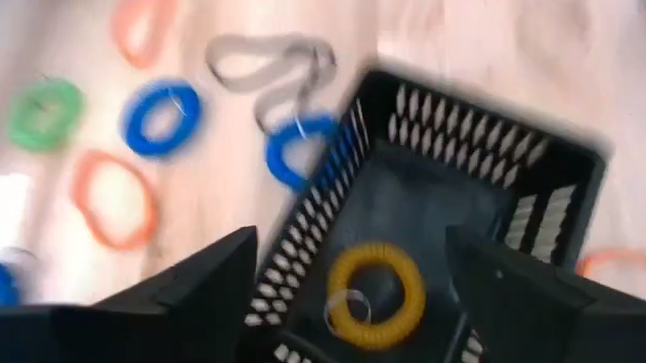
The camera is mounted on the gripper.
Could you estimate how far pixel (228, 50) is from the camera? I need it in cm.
23.7 cm

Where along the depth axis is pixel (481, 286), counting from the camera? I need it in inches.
3.4 in

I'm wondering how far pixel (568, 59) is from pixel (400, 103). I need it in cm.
13.1 cm

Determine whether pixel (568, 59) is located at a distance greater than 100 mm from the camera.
yes

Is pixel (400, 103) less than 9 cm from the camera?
no

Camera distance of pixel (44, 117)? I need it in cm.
23.4 cm

